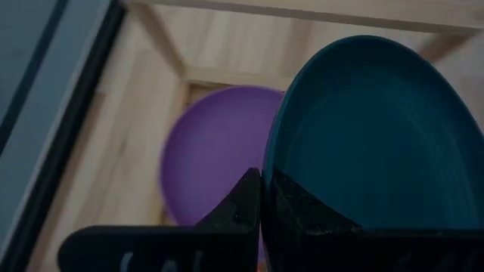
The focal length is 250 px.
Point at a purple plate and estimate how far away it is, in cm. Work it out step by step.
Pixel: (212, 147)
Opposite edges: (162, 191), (279, 91)
Apparent span = sqrt((279 - 162)**2 + (191 - 91)**2) = 154 px
True span ~ 17.9 cm
Depth = focal length * true span / apparent span = 250 * 17.9 / 154 = 29.1 cm
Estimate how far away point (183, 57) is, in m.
0.350
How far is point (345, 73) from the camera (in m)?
0.158
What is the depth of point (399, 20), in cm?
16.2
